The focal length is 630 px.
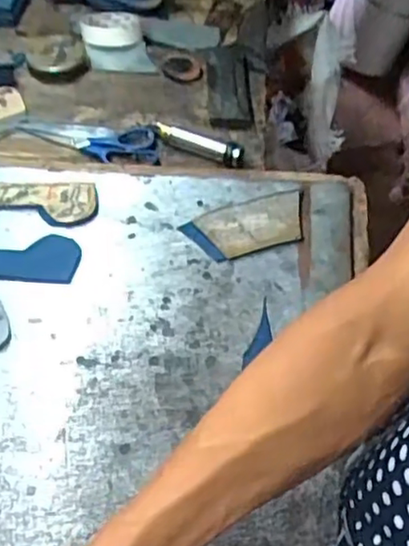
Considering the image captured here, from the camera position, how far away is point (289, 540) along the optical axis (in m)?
0.488

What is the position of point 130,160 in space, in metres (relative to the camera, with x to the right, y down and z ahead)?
(-0.086, -0.131, 0.757)

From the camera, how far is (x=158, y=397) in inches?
22.20

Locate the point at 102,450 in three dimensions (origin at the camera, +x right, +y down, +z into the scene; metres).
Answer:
(-0.085, 0.150, 0.534)

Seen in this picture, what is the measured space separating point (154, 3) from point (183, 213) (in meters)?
0.463

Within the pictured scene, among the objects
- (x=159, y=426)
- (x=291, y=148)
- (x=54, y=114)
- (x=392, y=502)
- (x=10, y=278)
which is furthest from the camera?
(x=291, y=148)

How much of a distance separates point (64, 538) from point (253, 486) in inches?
7.68

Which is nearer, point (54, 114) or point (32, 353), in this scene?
point (32, 353)

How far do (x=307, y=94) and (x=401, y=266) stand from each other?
0.880 meters

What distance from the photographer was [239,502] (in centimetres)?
37.9

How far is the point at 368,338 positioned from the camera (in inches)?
13.89

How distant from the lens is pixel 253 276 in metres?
0.636

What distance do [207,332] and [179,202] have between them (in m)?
0.167

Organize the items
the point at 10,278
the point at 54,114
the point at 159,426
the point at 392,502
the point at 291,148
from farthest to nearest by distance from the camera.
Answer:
1. the point at 291,148
2. the point at 54,114
3. the point at 10,278
4. the point at 159,426
5. the point at 392,502

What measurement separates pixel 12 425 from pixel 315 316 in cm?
30.9

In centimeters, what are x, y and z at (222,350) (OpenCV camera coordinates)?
(1.7, 7.3, 59.0)

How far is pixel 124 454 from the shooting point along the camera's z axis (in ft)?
1.745

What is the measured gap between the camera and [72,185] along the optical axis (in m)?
0.713

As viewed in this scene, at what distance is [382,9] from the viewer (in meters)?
2.096

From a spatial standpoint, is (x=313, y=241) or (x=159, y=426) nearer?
(x=159, y=426)

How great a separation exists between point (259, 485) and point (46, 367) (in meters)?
0.274

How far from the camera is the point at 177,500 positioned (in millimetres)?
371
